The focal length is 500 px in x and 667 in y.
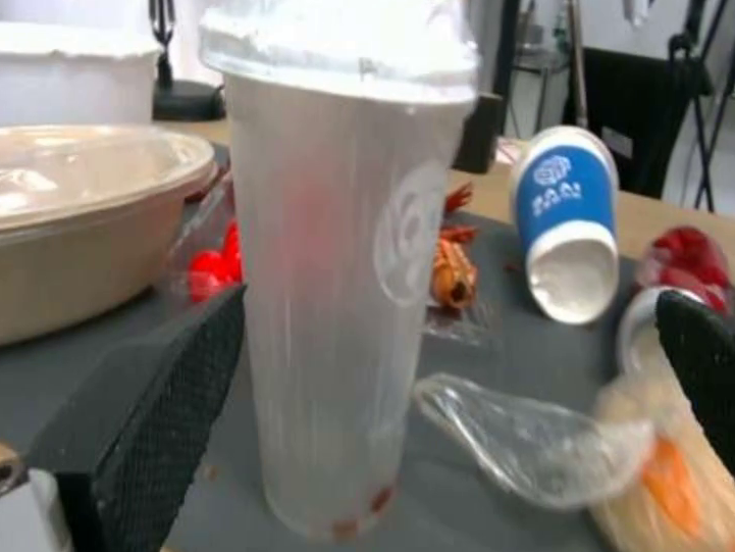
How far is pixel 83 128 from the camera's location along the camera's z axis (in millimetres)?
359

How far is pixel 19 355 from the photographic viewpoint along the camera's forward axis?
0.271 meters

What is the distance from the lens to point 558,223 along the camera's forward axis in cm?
33.7

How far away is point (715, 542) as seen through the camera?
0.163 m

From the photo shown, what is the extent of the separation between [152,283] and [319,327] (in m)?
0.210

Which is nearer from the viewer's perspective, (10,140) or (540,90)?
(10,140)

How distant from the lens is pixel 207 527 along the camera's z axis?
0.634 feet

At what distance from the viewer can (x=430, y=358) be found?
0.294 metres

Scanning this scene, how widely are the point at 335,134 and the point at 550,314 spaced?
0.253m

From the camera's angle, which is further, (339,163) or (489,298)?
(489,298)

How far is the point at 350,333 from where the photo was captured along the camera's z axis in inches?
6.43

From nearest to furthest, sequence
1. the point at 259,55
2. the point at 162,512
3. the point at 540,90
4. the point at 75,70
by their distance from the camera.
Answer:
the point at 162,512, the point at 259,55, the point at 75,70, the point at 540,90

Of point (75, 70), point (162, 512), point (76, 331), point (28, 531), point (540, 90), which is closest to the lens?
point (28, 531)

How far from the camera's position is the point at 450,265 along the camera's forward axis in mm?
332

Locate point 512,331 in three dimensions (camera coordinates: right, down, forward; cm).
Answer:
(9.8, 2.8, 32.7)

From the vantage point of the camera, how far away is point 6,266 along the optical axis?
24.8 cm

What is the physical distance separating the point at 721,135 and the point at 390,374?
2.656m

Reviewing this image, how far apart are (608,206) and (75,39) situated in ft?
1.879

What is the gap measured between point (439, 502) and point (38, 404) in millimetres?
189

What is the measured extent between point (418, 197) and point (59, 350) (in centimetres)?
22.2

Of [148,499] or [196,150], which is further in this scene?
[196,150]

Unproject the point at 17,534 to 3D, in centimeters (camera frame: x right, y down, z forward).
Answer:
(-4.6, 2.6, 6.9)

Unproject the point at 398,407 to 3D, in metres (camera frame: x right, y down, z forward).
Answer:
(0.012, 0.037, 0.186)
